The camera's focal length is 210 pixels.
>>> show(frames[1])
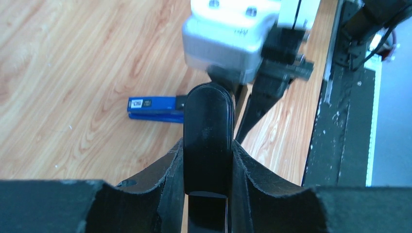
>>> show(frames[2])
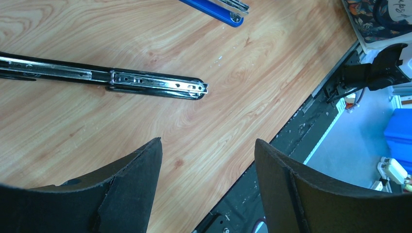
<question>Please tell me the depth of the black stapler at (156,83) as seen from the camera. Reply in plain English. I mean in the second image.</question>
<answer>About 11.5 inches.</answer>
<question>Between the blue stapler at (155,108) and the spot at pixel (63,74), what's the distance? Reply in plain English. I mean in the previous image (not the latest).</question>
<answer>Around 7.5 inches.</answer>
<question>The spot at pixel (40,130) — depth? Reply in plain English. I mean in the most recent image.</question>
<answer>The camera is 9.8 inches from the spot at pixel (40,130).</answer>
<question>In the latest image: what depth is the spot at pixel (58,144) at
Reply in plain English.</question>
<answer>I'd say 10.2 inches.</answer>
